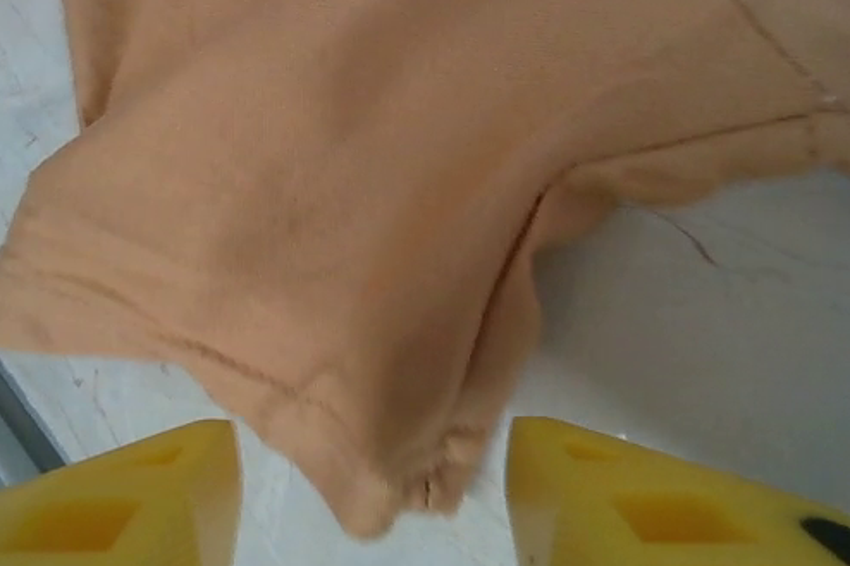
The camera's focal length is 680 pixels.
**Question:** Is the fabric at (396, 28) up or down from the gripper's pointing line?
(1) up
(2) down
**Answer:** (1) up

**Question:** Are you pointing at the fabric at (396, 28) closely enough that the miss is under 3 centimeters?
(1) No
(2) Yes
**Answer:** (1) No

